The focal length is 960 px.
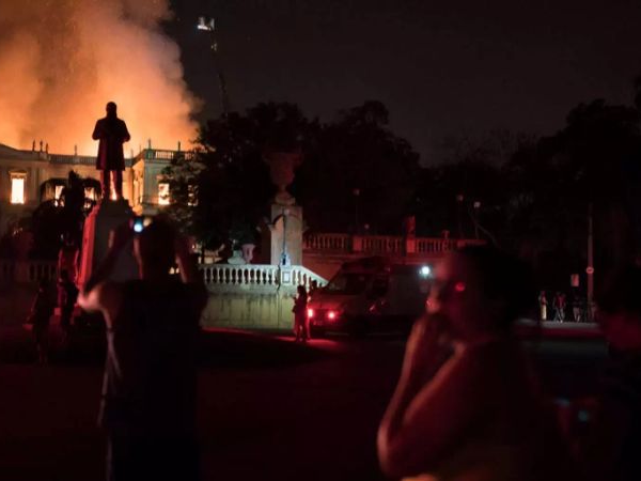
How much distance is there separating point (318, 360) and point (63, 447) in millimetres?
10797

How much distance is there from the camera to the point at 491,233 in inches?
2218

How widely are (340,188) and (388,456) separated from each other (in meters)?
49.5

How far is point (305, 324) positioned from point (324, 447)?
15759 millimetres

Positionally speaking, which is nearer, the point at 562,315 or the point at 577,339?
the point at 577,339

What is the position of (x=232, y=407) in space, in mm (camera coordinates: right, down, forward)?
(-1164, 2208, 12619)

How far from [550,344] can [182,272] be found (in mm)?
25090

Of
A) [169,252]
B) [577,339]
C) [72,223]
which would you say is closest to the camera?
[169,252]

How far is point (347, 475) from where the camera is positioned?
28.9ft

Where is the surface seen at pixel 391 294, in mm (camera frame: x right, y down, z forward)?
(2199, 1673, 29835)

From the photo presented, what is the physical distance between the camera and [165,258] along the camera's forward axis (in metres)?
4.39

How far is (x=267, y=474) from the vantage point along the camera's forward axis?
8.74 metres

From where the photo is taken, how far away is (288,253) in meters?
34.7

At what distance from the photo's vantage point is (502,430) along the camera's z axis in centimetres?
283

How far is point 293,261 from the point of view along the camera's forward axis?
34832mm

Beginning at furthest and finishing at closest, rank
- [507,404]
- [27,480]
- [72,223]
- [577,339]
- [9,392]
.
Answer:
[72,223], [577,339], [9,392], [27,480], [507,404]

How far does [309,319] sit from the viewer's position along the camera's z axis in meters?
28.9

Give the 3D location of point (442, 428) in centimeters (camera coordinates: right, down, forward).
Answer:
(35, 54, 277)

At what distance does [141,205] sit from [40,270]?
4656 cm

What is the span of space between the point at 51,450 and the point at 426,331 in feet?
24.4

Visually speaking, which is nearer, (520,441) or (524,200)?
(520,441)

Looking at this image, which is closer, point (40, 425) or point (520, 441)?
point (520, 441)

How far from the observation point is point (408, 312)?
30375 millimetres
